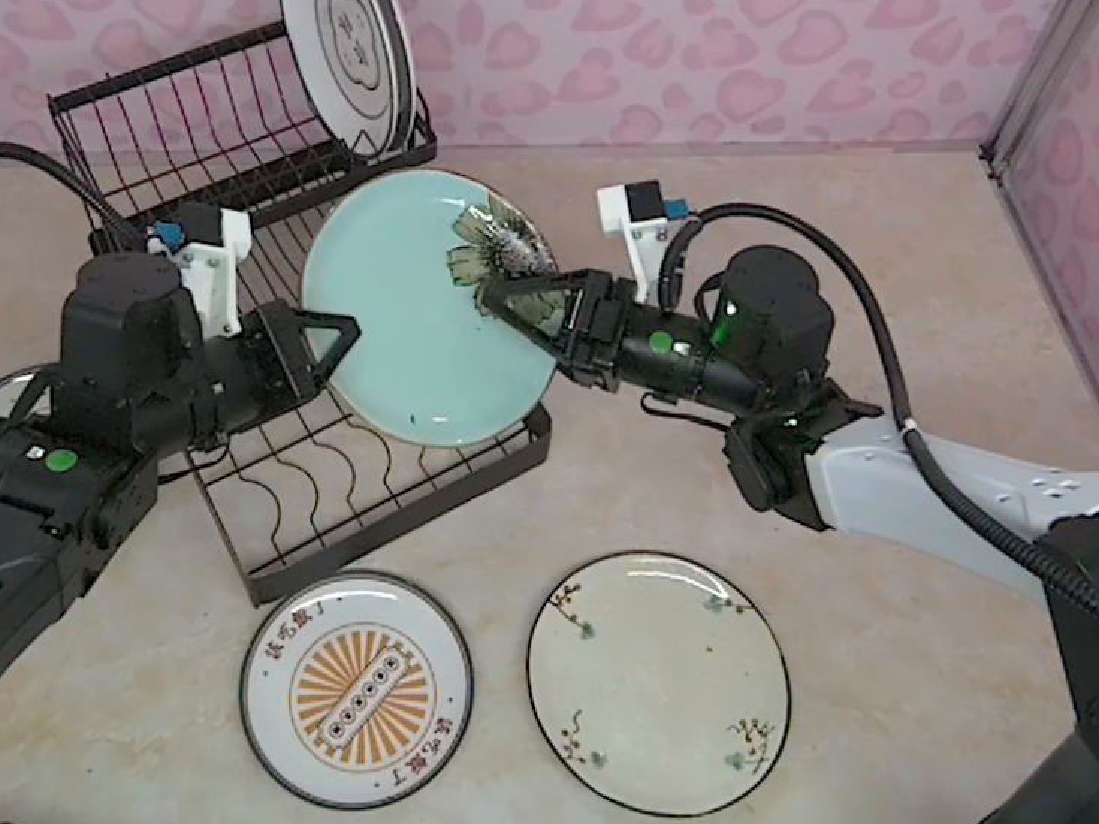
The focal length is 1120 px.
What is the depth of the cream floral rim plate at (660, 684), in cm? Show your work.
Edges: (565, 778), (754, 590)
Physical size ≈ 21.2 cm
Size in pixels = √((754 − 565)² + (778 − 590)²) = 267 px
Distance from the camera = focal length × physical size ÷ size in pixels = 1120 × 21.2 ÷ 267 = 88.9 cm
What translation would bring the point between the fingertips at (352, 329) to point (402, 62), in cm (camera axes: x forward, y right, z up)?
5.3, 3.5, 19.6
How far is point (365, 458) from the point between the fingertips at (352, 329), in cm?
24.3
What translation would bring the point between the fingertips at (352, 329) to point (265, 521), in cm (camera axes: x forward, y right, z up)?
16.4, -8.2, -17.3
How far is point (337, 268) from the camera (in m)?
0.777
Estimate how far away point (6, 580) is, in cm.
51.9
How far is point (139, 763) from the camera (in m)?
0.836
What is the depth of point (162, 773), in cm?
83.4
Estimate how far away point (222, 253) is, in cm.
72.3
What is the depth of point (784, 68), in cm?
118.5
